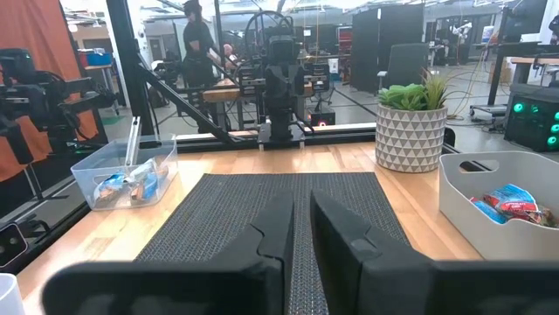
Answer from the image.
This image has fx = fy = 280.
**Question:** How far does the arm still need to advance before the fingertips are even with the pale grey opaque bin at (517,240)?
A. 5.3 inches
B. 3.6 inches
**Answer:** A

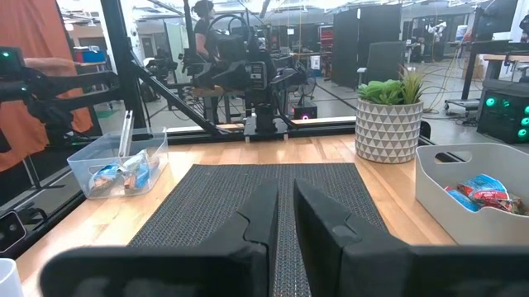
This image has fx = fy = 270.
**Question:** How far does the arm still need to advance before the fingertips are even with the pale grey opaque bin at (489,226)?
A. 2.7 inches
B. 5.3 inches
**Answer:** B

